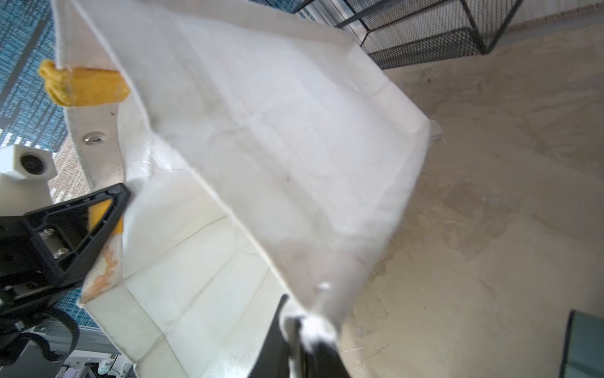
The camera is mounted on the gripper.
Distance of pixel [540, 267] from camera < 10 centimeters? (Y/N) N
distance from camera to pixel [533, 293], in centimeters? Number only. 19.7
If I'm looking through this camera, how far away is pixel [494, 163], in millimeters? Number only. 268
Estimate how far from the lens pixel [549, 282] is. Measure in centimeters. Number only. 19.2
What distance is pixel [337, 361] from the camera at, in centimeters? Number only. 6.1
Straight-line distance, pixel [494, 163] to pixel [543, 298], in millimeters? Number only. 146
